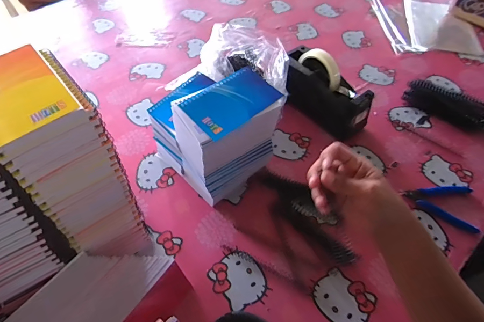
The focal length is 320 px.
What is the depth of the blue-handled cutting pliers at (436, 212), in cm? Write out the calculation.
Edges: (402, 192), (480, 231)
Physical span across the line of sight ≈ 15.0 cm
Span in pixels = √((480 - 402)² + (231 - 192)²) = 87 px
Depth = focal length × physical span / span in pixels = 320 × 15.0 / 87 = 55.2 cm
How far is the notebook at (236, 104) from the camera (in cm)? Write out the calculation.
Edges: (195, 123), (265, 80)
Physical span across the line of sight ≈ 11.5 cm
Span in pixels = √((265 - 195)² + (123 - 80)²) = 82 px
Depth = focal length × physical span / span in pixels = 320 × 11.5 / 82 = 44.9 cm
